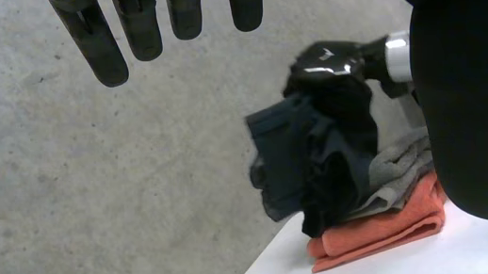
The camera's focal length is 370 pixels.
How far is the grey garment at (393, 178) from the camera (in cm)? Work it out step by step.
Physical size ≈ 7.1 cm
Edge pixels: (371, 162), (410, 192)
Apparent size = √((410 - 371)² + (192 - 162)²) = 49 px
Depth = focal length · physical size / apparent size = 370 · 7.1 / 49 = 53.6 cm
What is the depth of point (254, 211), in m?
0.916
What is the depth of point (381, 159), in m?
0.549
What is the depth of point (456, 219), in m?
0.501
